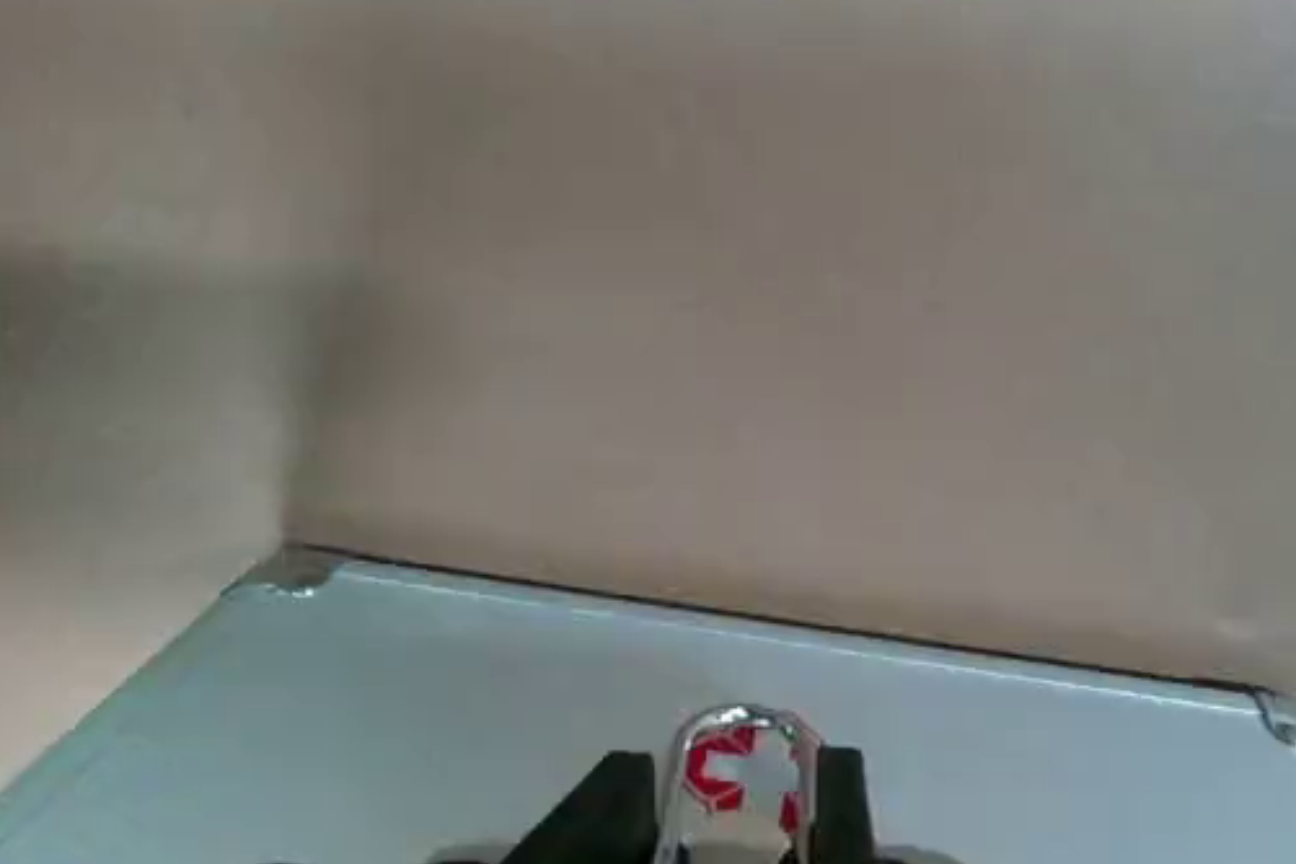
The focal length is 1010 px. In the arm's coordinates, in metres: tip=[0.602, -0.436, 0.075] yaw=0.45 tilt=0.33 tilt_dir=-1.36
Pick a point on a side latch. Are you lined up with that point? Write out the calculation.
Side latch: pixel (733, 774)
Spot straight below the gripper: (730, 800)
Error right in the image ≈ -0.001 m
Error up in the image ≈ -0.005 m (measured parallel to the ground, though from here the point appears above the landing spot)
Image right, in the arm's axes = (cos(yaw), sin(yaw)) = (cos(0.45), sin(0.45)) = (0.900, 0.435)
Image up, in the arm's axes = (-sin(yaw), cos(yaw)) = (-0.435, 0.900)
Move = error right * image right + error up * image up = -0.001 * (0.900, 0.435) + (-0.005) * (-0.435, 0.900) = (0.001, -0.005) m
New position = tip + move = (0.602, -0.436) + (0.001, -0.005) = (0.603, -0.441) m
Length of the move = sqrt(0.001^2 + (-0.005)^2) = 0.005 m
Lined up (within 0.02 m)? 0.005 < 0.02, so yes
